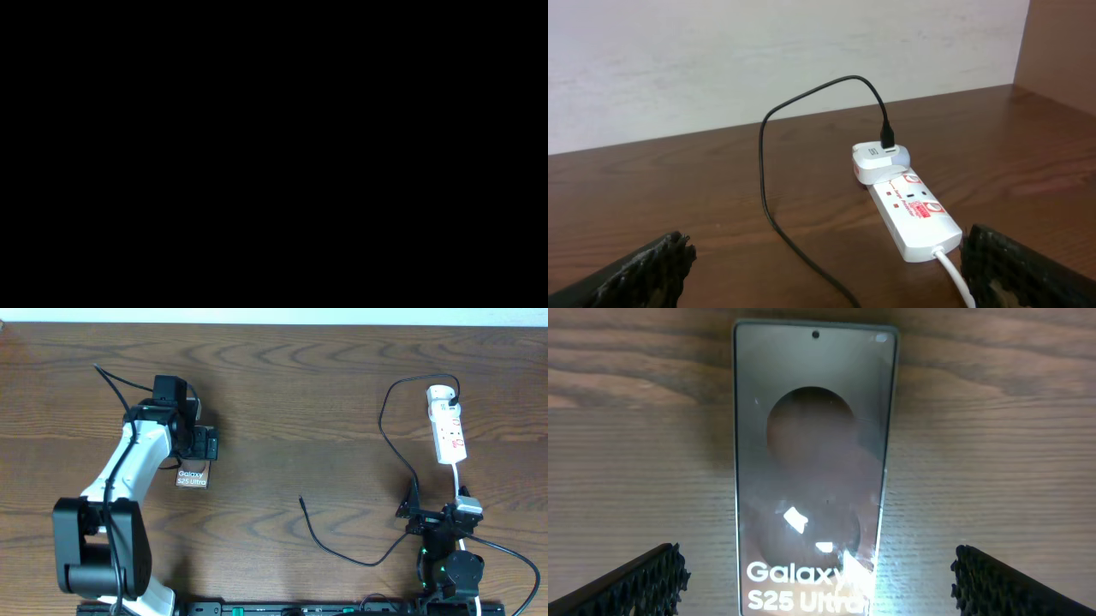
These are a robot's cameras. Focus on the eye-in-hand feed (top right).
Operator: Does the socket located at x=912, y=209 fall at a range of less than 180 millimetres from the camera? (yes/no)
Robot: no
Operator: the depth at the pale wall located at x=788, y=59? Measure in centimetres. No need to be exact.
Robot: 55 centimetres
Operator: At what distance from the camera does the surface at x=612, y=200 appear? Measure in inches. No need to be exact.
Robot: 16 inches
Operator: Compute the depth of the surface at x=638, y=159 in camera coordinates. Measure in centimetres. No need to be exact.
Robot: 52 centimetres
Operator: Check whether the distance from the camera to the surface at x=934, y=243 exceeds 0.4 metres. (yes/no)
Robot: no
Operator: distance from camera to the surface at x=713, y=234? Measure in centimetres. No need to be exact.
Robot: 33 centimetres
